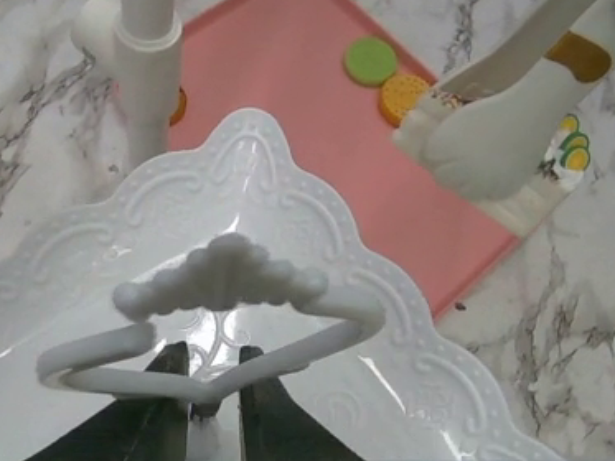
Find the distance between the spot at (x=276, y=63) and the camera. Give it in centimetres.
About 54.4 cm.
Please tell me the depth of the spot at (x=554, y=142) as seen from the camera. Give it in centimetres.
About 26.9 cm.
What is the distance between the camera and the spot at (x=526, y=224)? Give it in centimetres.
About 27.9 cm.
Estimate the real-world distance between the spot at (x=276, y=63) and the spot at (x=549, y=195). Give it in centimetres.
About 32.6 cm.
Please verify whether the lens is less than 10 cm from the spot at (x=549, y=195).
Nope.
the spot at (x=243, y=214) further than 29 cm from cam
Nope.
